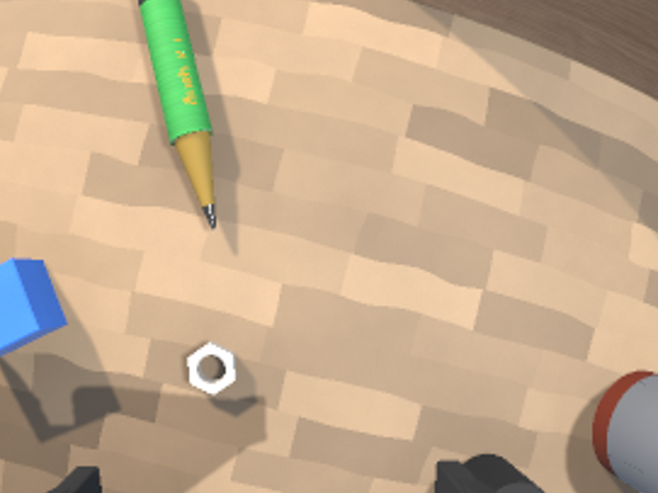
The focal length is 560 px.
[request] Between the block at (1, 312) and the nut at (212, 382), how much farther out is the latter in inches?
[reply] 1.2in.
[request] How far does the marker at (178, 83) lie from the point of view of this shot in inches?
[reply] 9.0in.
[request] The spot at pixel (336, 394) and the spot at pixel (452, 1): which is further from the camera?
[reply] The spot at pixel (452, 1).
[request] Give the depth of the spot at pixel (651, 129) relative to the camera. In inches, please.
[reply] 10.5in.
[request] The spot at pixel (399, 455) is how far from the camera in inches?
[reply] 9.6in.
[request] If you stretched a string from the marker at (178, 83) straight to the spot at pixel (651, 129), how long would it be in inches?
[reply] 9.3in.
[request] What depth would a depth sensor at the camera report for the spot at pixel (236, 448) in inches?
[reply] 9.4in.
